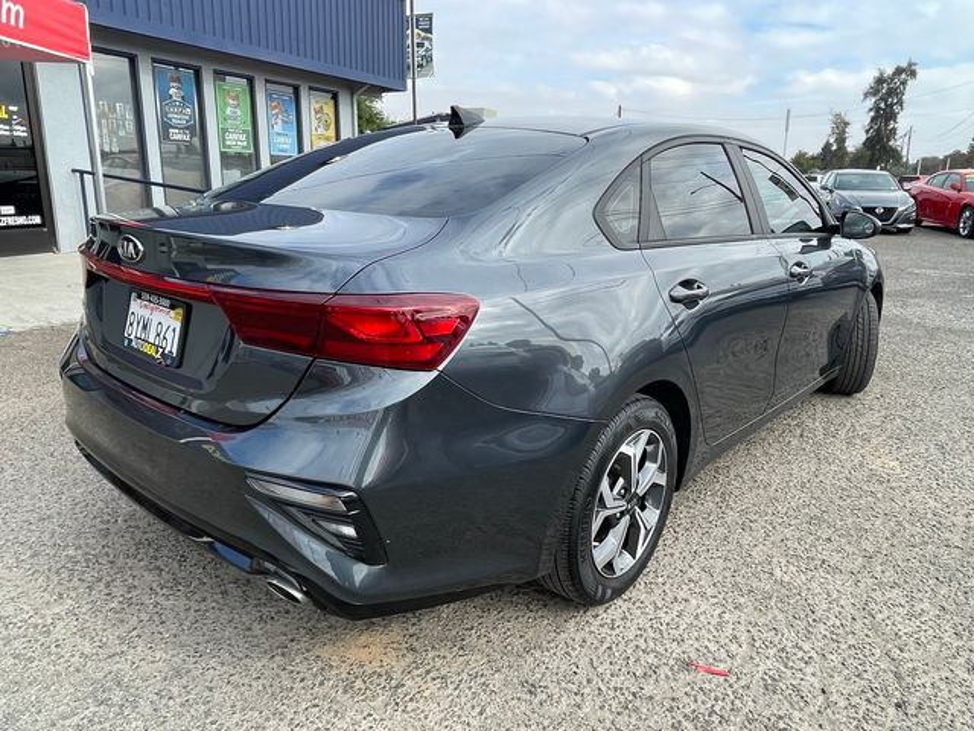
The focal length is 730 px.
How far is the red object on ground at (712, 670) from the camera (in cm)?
207.4
